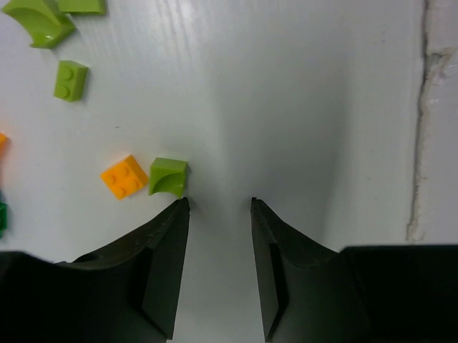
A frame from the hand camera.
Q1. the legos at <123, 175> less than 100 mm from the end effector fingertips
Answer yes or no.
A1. yes

